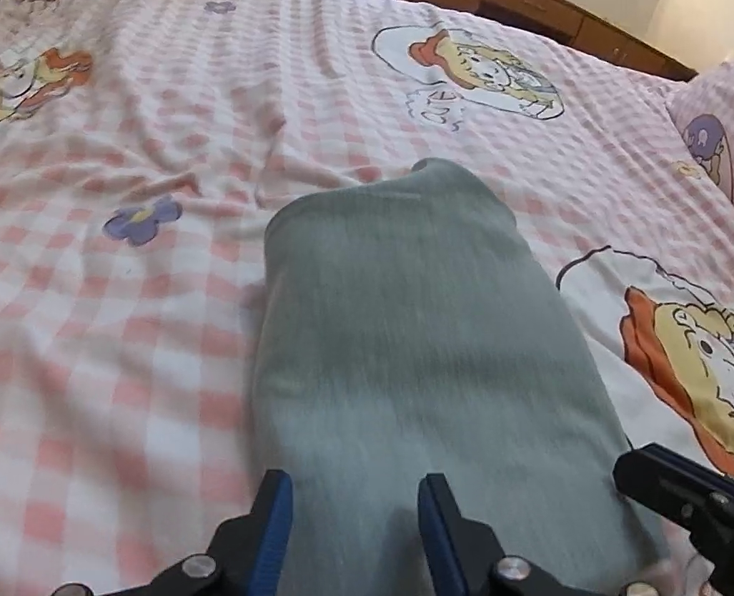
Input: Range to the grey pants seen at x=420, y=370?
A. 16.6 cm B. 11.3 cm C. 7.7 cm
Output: A. 16.6 cm
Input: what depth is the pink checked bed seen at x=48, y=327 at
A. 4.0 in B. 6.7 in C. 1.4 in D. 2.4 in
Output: B. 6.7 in
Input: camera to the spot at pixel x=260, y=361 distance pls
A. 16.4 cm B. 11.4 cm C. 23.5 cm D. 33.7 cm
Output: A. 16.4 cm
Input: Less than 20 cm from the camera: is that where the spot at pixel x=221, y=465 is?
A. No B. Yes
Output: B. Yes
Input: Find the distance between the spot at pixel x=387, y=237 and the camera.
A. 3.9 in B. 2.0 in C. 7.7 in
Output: C. 7.7 in
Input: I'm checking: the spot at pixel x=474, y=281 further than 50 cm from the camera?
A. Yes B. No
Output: B. No
